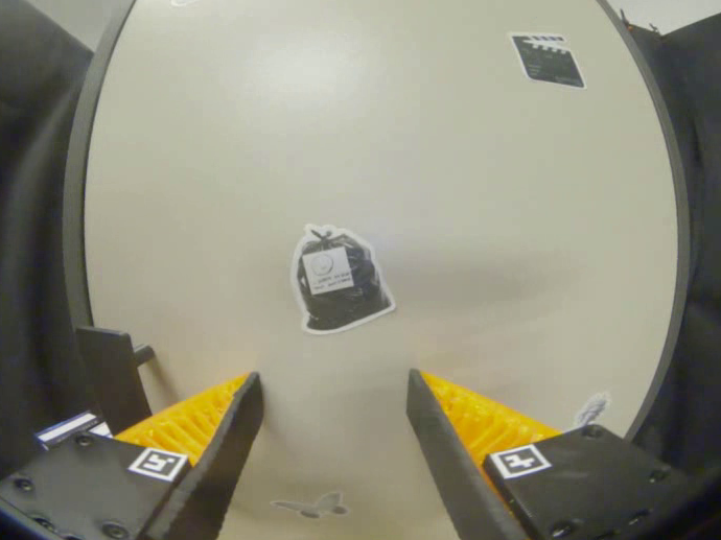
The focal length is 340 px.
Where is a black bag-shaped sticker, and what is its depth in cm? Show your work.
Location: (343, 291)
Endpoints: (296, 287), (374, 261)
Size in pixels = √((374 − 296)² + (287 − 261)²) = 82 px
Physical size ≈ 3.6 cm
Distance = focal length × physical size ÷ size in pixels = 340 × 3.6 ÷ 82 = 14.9 cm
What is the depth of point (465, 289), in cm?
13.7
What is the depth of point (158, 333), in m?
0.151
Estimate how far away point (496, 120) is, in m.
0.139
